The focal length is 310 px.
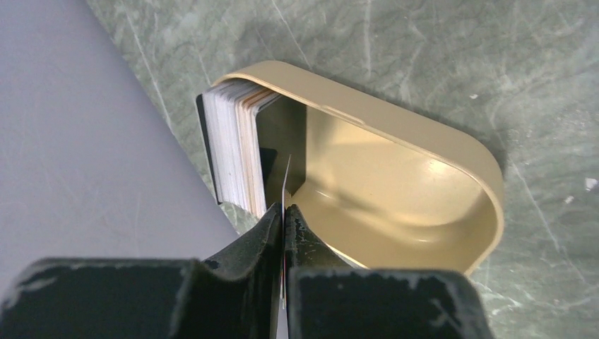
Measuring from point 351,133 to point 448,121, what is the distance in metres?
0.060

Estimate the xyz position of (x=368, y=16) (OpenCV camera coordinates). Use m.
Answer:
(0.038, -0.085, 0.166)

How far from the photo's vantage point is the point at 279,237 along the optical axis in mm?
109

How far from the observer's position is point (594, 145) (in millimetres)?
144

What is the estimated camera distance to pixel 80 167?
27.8 centimetres

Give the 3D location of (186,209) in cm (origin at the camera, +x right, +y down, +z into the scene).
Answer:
(-12.5, 4.2, 33.9)

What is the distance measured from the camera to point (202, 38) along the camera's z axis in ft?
0.771

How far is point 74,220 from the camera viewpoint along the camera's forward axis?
26.8 cm

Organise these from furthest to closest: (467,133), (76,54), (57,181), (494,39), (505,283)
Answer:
(76,54)
(57,181)
(505,283)
(467,133)
(494,39)

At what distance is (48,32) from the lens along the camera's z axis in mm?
277

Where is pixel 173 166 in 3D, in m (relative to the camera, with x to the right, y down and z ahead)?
(-0.137, -0.006, 0.333)

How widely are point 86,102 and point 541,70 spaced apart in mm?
350

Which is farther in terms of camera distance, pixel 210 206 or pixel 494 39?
pixel 210 206

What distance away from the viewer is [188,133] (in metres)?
0.310

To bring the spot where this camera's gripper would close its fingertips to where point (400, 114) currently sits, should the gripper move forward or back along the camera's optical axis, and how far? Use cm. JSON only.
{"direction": "forward", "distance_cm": 2.1}

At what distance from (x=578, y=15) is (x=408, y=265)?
15.9 centimetres

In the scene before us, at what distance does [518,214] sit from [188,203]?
302 millimetres

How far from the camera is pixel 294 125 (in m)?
0.204

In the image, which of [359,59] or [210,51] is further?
[210,51]

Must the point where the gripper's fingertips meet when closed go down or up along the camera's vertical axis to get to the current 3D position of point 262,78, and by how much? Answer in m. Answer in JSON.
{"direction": "up", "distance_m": 0.070}

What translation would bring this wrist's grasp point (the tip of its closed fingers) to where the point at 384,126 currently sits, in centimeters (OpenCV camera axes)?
(4.8, -4.0, 0.0)

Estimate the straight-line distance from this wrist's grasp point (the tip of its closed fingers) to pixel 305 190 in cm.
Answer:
9.9

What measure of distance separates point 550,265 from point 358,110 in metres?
0.154

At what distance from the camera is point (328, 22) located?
0.179 meters

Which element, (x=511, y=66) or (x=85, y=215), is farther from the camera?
(x=85, y=215)

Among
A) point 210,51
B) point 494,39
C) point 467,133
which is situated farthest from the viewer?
point 210,51
